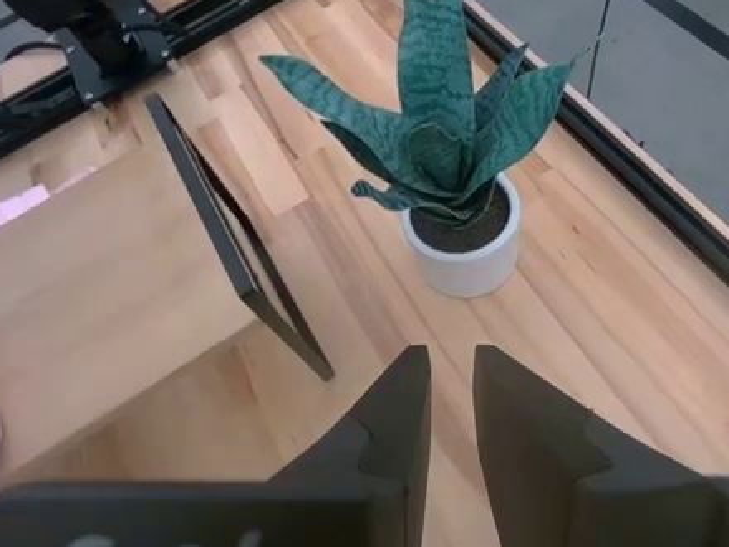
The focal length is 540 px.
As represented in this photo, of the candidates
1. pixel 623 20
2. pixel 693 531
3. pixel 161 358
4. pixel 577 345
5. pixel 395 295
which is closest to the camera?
pixel 693 531

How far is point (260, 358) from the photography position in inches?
19.79

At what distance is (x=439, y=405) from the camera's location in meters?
0.45

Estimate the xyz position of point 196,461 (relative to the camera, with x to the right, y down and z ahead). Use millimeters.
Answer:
(-144, 162, 476)

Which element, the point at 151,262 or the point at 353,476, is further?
the point at 151,262

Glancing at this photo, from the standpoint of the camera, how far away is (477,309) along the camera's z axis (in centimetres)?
47.1

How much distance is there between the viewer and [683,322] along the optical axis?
0.42 meters

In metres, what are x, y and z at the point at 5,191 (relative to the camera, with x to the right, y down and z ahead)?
(-0.438, -0.101, 0.691)

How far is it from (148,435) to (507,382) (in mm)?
482

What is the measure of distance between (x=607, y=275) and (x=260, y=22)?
55.1 centimetres

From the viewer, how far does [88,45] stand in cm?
67.6

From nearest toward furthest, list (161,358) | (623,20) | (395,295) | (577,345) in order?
(161,358) < (577,345) < (395,295) < (623,20)

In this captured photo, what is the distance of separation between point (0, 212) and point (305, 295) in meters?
0.37

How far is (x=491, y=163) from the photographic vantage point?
333 mm

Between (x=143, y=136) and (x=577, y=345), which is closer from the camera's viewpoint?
(x=577, y=345)

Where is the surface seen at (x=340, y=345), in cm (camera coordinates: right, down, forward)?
(-2.0, 6.5, 48.9)

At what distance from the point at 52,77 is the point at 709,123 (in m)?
1.59

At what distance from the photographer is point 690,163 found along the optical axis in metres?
1.42

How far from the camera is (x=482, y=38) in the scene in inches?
23.31

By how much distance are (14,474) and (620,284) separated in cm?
46.0

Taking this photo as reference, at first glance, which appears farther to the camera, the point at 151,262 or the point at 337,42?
the point at 337,42

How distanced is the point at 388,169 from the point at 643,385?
263mm

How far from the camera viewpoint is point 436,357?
18.19 inches
